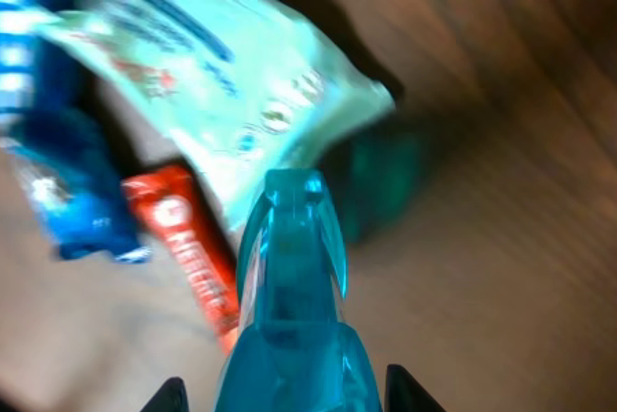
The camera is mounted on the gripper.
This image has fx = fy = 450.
Question: Which side of the blue Oreo biscuit pack seen at 26,75 is its far side from the gripper, left or right, as the camera sees it?
Answer: left

Question: Which way should I push the packet seen at 238,77 to get it closer to the blue Oreo biscuit pack seen at 26,75: left or right, from the camera's view?
Answer: left

